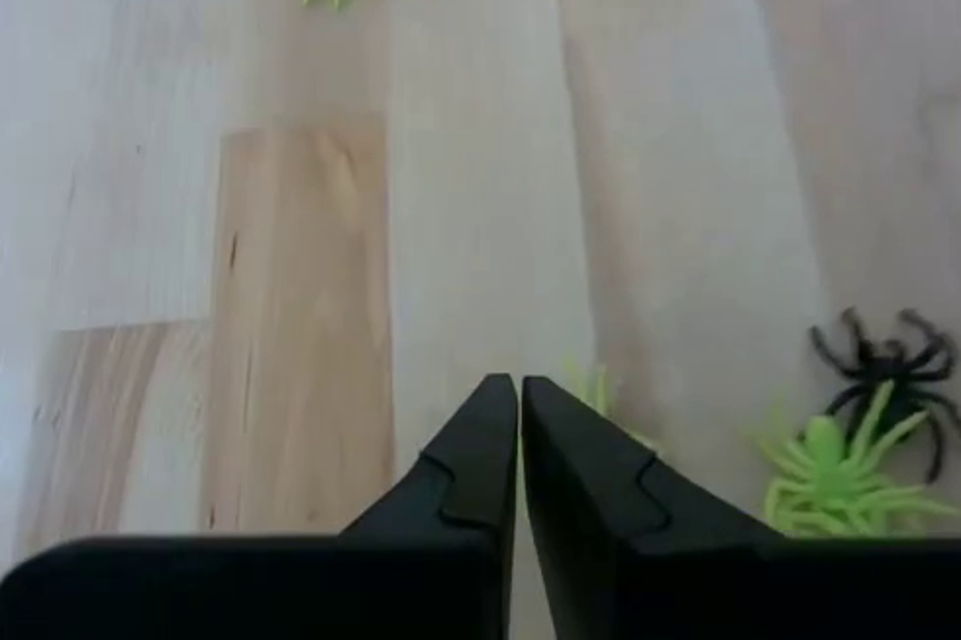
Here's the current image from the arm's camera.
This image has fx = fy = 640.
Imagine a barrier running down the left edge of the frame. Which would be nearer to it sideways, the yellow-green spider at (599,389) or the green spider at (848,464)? the yellow-green spider
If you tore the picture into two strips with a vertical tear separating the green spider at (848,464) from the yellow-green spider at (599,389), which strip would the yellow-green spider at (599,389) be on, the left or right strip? left
